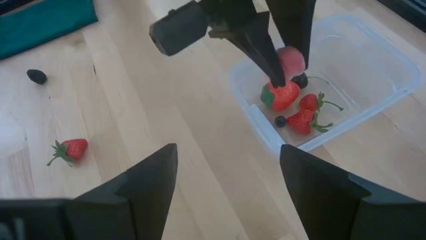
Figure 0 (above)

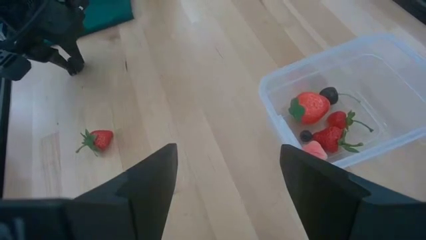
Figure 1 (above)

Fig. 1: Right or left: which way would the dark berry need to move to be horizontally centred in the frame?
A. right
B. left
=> B
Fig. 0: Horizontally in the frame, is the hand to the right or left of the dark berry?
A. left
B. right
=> B
